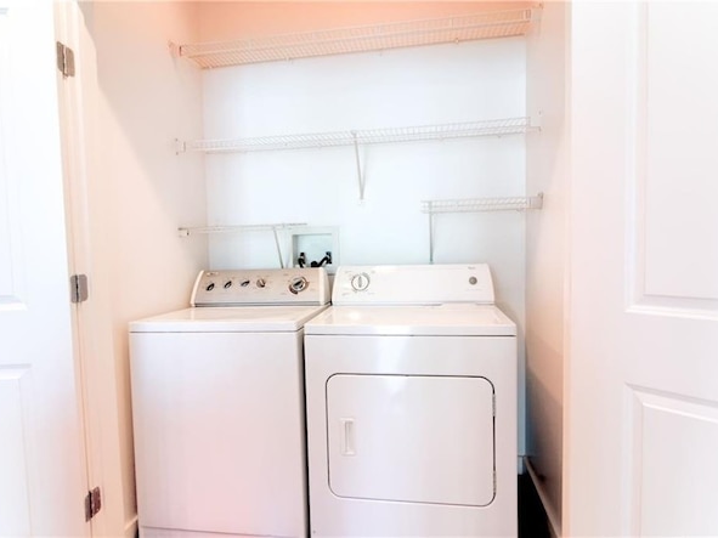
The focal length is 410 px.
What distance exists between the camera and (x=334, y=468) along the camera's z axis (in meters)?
1.48

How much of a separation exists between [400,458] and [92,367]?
109 centimetres

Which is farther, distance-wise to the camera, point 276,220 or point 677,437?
point 276,220

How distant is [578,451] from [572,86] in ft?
3.05

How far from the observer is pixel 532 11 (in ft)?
5.97

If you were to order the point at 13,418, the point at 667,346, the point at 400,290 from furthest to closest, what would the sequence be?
the point at 400,290 > the point at 13,418 > the point at 667,346

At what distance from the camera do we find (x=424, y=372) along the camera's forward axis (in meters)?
1.41

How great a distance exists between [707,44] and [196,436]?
73.2 inches

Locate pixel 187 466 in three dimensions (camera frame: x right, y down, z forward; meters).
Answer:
(-0.66, 0.76, 1.56)

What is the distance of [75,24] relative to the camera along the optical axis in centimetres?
132

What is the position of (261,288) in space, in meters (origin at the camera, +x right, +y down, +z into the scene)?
(-0.49, 0.10, 2.04)

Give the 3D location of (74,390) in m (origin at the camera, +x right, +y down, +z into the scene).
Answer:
(-0.91, 0.39, 1.30)

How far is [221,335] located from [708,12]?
5.26ft

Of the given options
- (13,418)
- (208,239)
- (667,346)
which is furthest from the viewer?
(208,239)

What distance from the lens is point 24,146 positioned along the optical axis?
122cm

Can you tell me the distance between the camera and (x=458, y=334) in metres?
1.40

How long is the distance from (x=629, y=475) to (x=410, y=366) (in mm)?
656

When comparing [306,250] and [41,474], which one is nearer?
[41,474]

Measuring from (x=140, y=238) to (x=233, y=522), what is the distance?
1209mm

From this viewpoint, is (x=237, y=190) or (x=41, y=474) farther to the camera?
(x=237, y=190)

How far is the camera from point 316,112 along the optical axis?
2254 mm

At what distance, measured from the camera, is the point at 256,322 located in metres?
1.52

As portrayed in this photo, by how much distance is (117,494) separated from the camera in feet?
4.80
